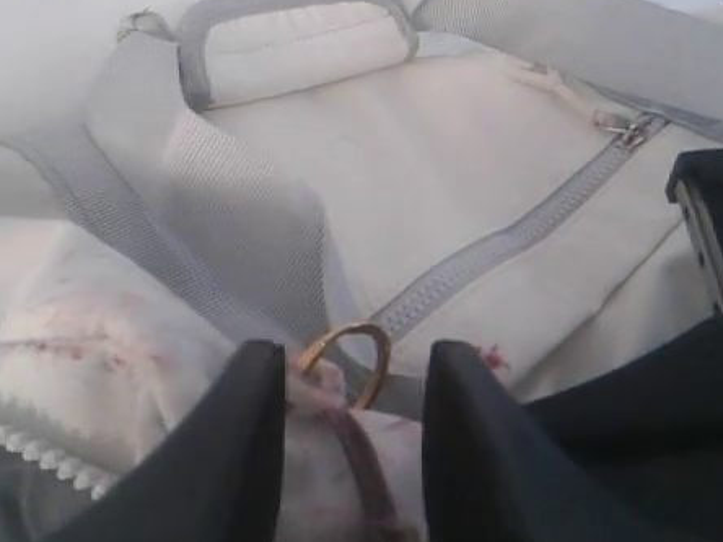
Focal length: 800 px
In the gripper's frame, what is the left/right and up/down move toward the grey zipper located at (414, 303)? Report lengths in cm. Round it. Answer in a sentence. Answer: The gripper should go 2 cm to the right and 5 cm down.
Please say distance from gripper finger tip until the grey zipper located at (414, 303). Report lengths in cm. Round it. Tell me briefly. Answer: Something like 12 cm.
